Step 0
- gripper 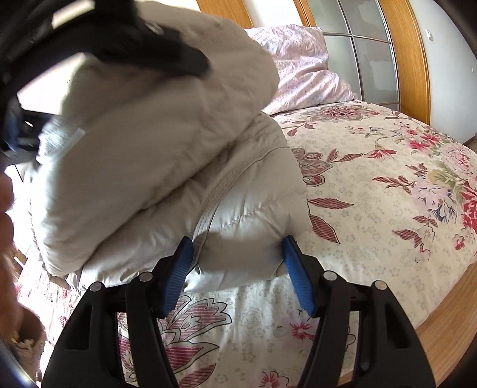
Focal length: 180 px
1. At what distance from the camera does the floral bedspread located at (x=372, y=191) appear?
13.9 centimetres.
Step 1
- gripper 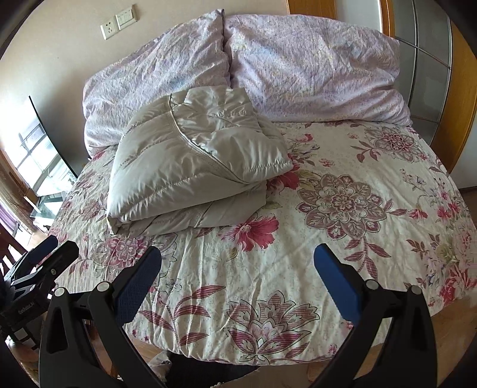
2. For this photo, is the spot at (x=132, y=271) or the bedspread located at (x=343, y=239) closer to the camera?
The spot at (x=132, y=271).
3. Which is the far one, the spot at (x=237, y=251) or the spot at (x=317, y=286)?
The spot at (x=237, y=251).
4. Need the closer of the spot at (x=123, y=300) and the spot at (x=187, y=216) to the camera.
The spot at (x=123, y=300).
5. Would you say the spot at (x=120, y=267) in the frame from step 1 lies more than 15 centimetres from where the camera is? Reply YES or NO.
YES.
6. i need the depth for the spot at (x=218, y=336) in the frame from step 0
8.3 centimetres.
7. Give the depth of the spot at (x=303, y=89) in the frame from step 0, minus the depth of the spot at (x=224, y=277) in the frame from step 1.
21.1 centimetres.
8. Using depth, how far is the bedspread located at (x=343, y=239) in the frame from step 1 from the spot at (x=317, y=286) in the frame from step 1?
7.4 centimetres.
